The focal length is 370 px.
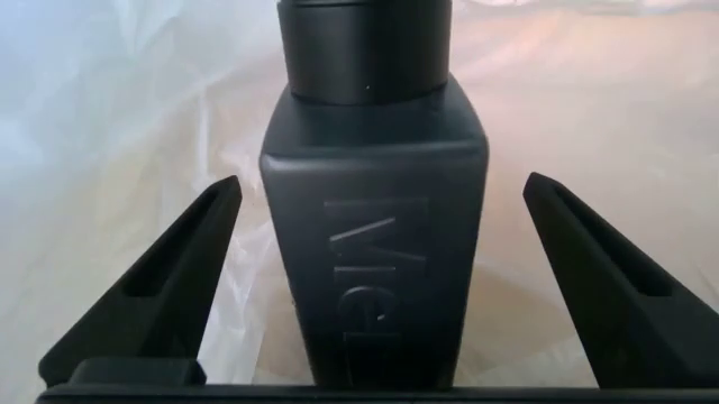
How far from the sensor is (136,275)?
7.9cm

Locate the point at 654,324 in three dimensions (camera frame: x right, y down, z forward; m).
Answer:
(0.056, 0.023, 0.069)

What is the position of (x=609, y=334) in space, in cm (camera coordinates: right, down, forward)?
(5.7, 3.0, 8.1)

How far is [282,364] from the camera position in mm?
165

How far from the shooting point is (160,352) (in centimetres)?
6.9

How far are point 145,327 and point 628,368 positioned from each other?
96mm

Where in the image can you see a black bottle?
(376,235)

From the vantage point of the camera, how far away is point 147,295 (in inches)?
3.08

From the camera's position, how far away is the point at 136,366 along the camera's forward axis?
0.057 metres

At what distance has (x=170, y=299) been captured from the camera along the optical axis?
7.5 cm

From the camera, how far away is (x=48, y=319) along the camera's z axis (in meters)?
0.198

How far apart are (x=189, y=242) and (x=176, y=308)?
19 mm

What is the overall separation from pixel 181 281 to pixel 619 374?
0.096m

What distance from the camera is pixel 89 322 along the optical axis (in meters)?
0.068
